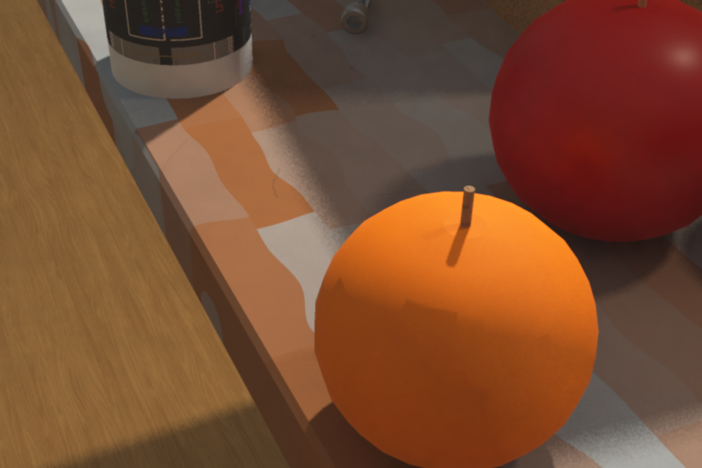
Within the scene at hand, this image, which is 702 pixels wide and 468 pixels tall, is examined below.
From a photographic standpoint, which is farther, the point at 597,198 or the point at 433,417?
the point at 597,198

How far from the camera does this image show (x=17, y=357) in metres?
1.475

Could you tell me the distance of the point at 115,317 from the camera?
154.9 centimetres

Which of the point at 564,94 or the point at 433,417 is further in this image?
the point at 564,94

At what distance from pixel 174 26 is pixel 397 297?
0.205 metres

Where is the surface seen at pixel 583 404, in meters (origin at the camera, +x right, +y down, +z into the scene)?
(0.064, 0.047, 0.276)

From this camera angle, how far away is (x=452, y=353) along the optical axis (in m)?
0.217

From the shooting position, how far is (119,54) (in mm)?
404

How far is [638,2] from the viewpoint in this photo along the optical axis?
302 millimetres

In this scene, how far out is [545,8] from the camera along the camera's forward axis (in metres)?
0.433

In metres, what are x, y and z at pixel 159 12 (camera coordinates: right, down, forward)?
(-0.073, -0.085, 0.383)

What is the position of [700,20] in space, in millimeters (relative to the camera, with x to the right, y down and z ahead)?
(105, -64, 301)

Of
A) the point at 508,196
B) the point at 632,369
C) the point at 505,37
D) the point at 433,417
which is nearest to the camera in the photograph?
the point at 433,417

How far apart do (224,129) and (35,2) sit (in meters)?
2.254

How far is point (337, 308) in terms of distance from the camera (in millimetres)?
233

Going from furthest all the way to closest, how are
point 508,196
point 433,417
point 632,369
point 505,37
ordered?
1. point 505,37
2. point 508,196
3. point 632,369
4. point 433,417

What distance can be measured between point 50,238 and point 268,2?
131.6 centimetres

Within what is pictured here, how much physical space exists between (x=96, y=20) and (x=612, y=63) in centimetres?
26.4

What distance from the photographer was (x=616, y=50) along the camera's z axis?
29.0cm

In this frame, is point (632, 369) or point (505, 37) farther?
point (505, 37)

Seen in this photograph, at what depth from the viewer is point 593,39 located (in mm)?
294

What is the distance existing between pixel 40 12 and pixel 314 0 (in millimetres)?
2106

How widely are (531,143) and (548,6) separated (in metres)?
0.149
